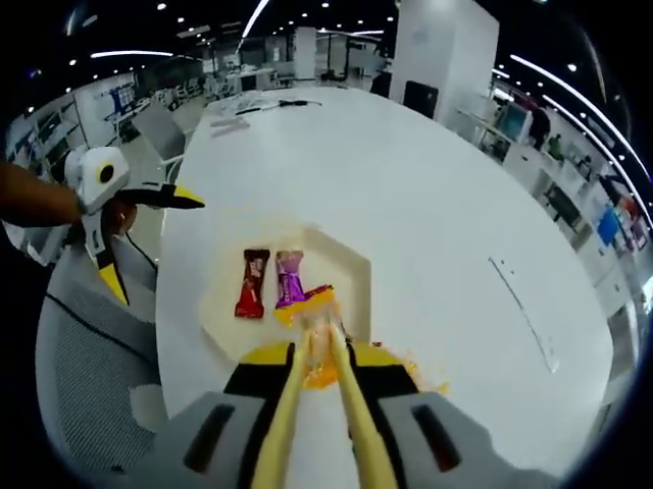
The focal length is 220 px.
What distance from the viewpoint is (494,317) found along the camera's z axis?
9.87 inches

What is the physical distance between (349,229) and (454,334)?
0.762ft

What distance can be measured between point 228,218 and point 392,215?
0.980 ft

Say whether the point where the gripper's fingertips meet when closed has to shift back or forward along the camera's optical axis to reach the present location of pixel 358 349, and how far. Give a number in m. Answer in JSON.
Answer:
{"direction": "back", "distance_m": 0.031}

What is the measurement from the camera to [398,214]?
382 millimetres

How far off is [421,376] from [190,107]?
6.497 metres

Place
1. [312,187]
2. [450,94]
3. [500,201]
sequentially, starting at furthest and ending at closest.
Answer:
[450,94], [500,201], [312,187]

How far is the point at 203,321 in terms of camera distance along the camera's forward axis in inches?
8.35

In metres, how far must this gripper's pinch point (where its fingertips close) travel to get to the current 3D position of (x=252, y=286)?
0.161

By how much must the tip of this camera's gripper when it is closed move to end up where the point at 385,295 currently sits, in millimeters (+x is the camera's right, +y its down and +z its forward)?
(73, 7, 149)

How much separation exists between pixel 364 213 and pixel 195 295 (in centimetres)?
31.0

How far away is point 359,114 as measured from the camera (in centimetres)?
79.2

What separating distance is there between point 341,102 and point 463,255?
1020 mm

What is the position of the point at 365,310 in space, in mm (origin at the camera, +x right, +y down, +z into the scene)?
(50, 69, 236)

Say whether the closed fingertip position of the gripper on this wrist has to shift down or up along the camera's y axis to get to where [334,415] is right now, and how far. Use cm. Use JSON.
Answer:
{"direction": "down", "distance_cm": 12.3}

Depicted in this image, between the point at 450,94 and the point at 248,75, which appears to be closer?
the point at 450,94

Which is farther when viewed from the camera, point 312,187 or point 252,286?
point 312,187

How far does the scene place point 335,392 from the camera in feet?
0.650

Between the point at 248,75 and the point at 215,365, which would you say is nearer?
the point at 215,365

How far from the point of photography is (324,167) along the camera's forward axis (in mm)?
471

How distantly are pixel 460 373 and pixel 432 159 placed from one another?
592 millimetres

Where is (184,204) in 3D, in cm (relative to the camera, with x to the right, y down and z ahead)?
(-18.8, -6.3, 24.4)

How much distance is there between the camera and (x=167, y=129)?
3.196 ft

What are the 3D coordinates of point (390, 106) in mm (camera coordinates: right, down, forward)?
(393, -835, 995)

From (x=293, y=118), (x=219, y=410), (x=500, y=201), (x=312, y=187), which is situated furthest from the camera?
(x=293, y=118)

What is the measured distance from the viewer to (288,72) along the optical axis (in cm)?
430.9

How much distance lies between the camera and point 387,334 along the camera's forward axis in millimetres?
243
